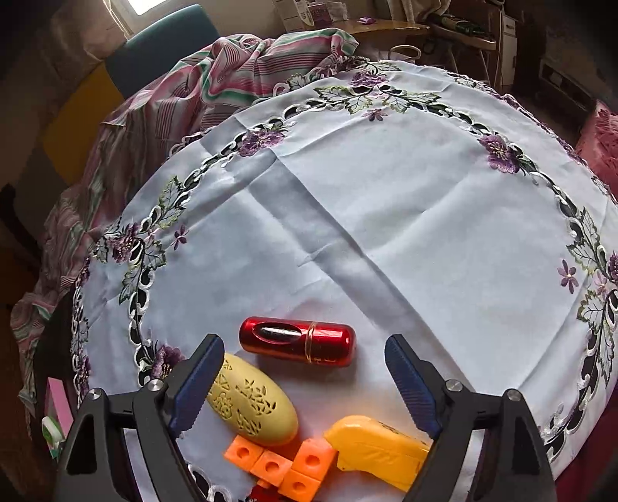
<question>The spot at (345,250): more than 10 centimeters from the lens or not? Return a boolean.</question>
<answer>True</answer>
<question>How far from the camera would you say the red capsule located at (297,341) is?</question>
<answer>13.1 centimeters</answer>
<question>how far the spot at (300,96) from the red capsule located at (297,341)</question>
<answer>33.1 centimeters</answer>
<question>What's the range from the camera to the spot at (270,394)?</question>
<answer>12.3 centimeters</answer>
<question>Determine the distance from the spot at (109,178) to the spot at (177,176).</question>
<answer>32.2 centimeters</answer>
